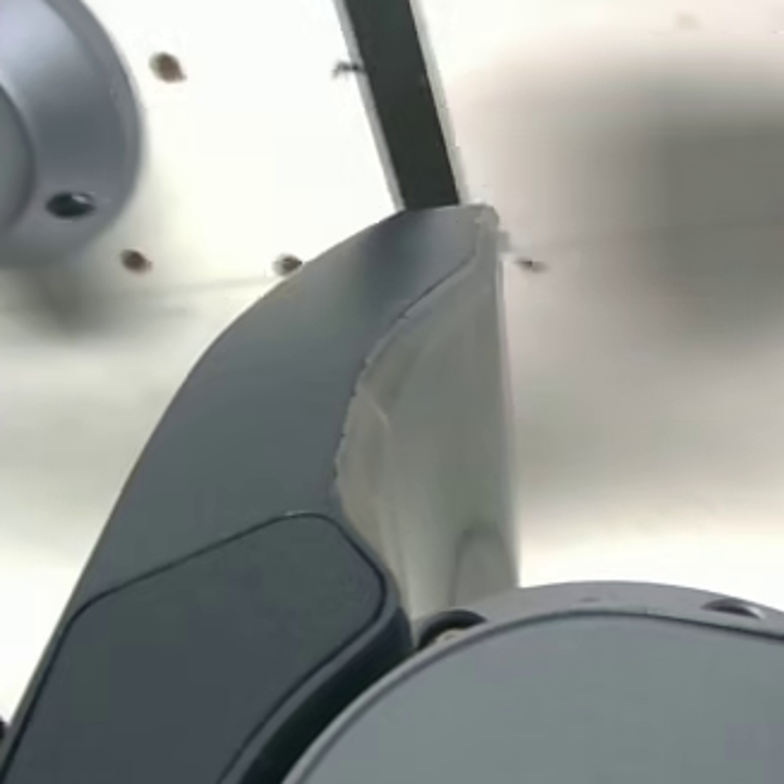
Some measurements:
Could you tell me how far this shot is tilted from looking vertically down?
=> 43 degrees
